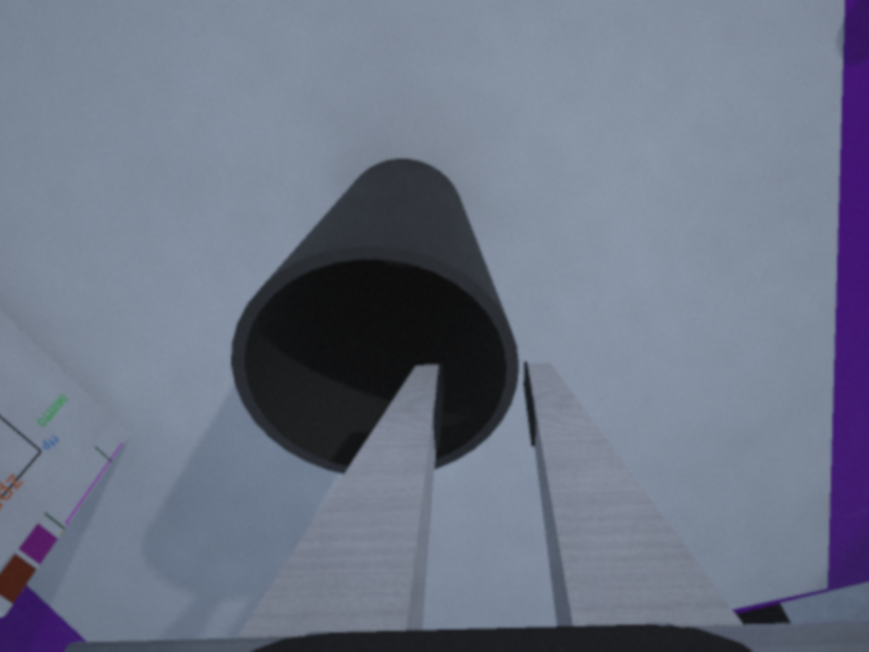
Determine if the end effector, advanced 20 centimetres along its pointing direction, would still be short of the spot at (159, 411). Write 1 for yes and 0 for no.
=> 0
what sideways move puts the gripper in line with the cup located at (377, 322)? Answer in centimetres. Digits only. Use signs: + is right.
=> -3.6
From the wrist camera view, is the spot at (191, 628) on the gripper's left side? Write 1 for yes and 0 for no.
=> 1
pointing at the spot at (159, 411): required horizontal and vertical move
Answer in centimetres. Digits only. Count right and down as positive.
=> -14.8, 9.5
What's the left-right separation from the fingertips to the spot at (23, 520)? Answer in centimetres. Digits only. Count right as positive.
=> -16.7
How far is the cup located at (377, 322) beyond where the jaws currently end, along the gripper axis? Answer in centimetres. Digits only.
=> 6.8
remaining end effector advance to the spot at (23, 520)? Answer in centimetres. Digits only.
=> 4.6
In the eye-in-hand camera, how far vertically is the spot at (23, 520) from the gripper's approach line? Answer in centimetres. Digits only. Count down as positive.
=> 9.6
